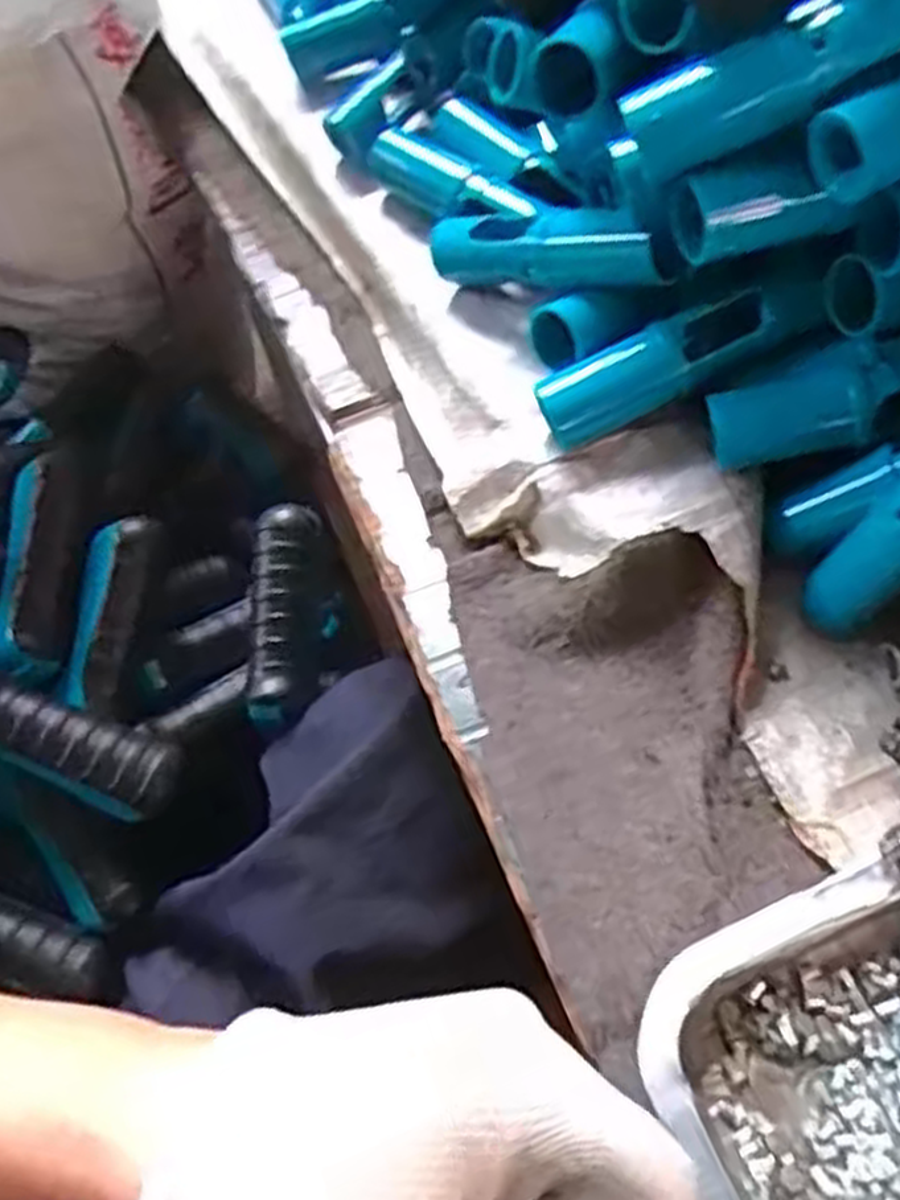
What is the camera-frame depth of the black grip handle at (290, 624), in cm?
53.8
